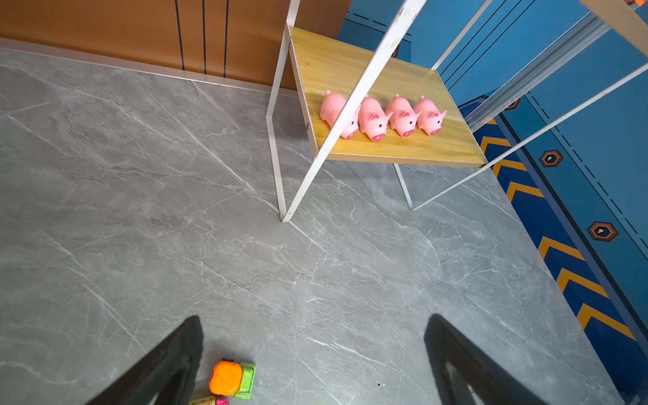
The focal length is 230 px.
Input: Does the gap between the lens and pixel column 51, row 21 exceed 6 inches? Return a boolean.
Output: True
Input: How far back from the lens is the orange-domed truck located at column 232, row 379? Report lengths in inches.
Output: 9.0 inches
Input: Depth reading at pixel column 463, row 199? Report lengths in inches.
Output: 22.3 inches
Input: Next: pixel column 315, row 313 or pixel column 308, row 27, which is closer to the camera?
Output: Pixel column 315, row 313
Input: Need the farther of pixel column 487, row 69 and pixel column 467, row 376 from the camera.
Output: Pixel column 487, row 69
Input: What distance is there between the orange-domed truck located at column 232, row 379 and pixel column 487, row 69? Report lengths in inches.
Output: 33.2 inches
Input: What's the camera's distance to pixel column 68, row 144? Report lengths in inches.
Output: 11.5 inches
